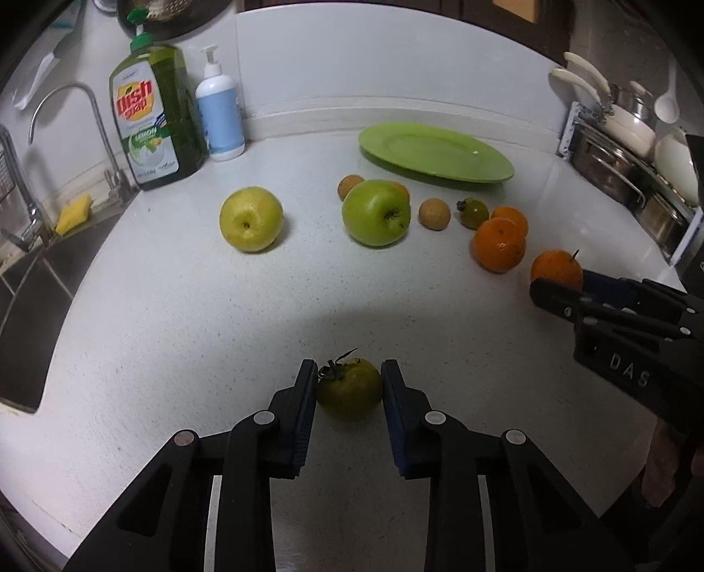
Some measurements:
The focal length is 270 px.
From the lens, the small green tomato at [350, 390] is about 10.2 cm away.
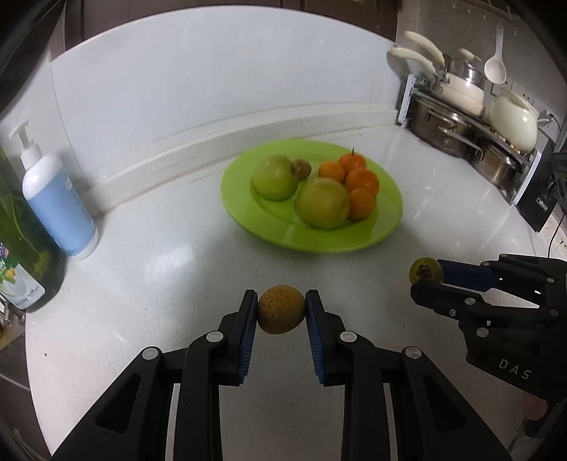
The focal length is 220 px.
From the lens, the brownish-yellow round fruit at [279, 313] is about 10.8 cm away.
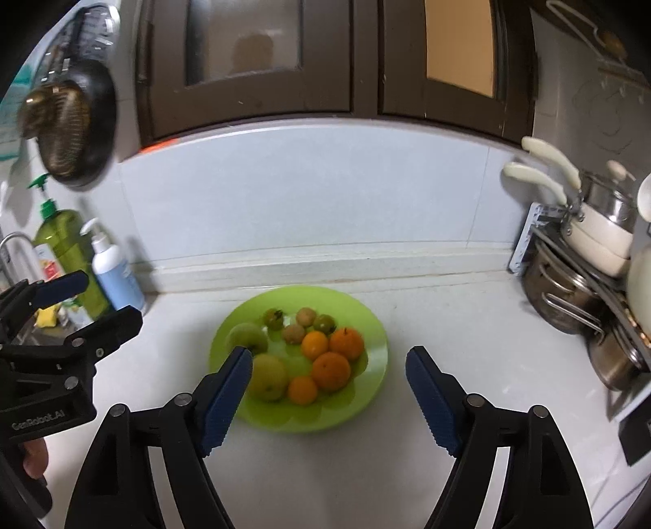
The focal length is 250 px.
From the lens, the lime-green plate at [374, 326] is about 32.2 cm away.
